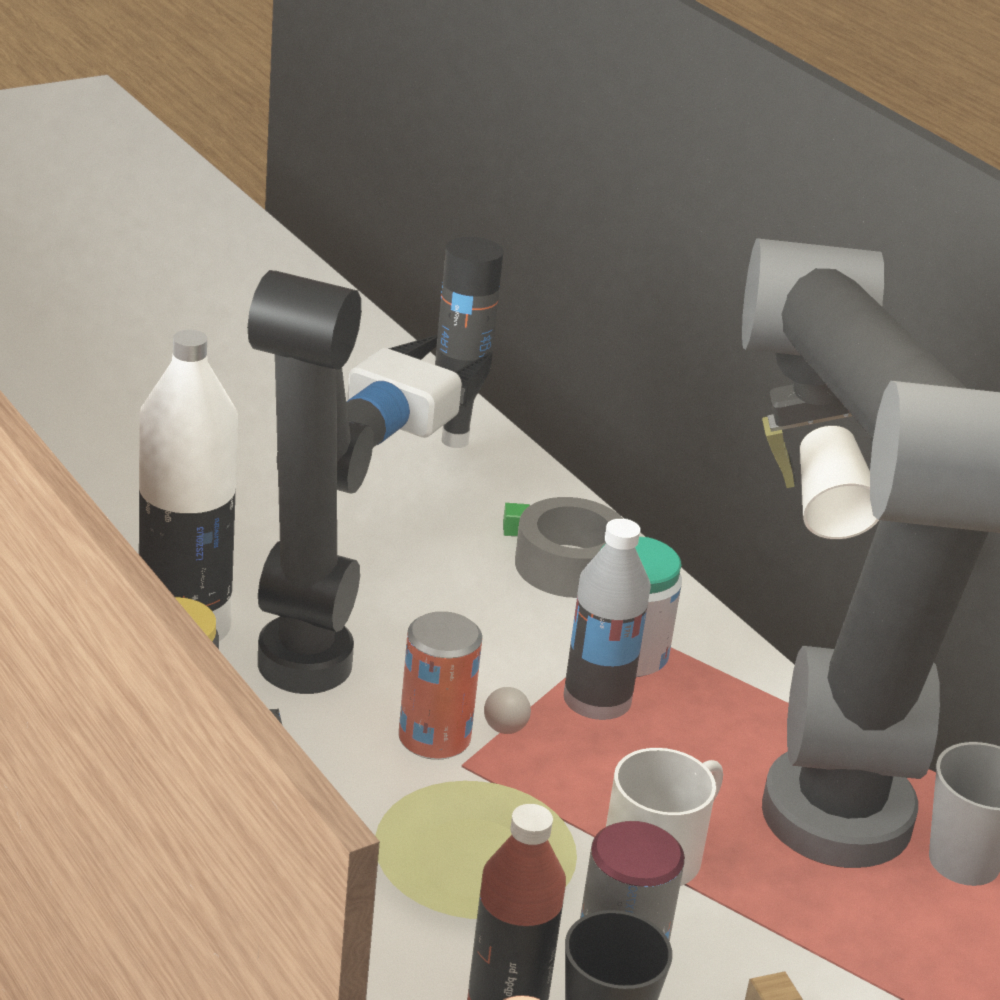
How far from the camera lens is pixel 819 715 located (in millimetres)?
1774

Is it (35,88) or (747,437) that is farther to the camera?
(35,88)

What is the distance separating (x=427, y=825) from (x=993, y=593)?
2.385 ft

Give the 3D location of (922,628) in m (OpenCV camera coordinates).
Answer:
(0.328, 0.100, 1.657)

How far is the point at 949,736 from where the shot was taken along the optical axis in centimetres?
234.1

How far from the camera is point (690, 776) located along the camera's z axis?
1819 mm

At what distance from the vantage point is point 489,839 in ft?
5.978

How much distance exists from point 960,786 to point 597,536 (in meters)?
0.501

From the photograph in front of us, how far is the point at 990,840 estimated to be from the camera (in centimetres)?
179.5

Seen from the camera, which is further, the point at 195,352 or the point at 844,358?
the point at 195,352

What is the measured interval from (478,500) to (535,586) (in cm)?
16.4

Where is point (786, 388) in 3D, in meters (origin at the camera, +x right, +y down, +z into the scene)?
(0.271, -0.105, 2.019)

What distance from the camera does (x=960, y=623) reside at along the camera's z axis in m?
2.283

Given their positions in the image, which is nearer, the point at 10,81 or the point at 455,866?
the point at 455,866

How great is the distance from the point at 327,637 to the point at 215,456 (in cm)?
20.0

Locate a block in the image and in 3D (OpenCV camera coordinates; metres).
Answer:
(512,518), at (0.013, 0.019, 2.210)

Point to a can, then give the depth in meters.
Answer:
(439, 685), 1.859 meters

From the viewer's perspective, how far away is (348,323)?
1749mm

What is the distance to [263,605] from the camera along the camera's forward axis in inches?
76.43
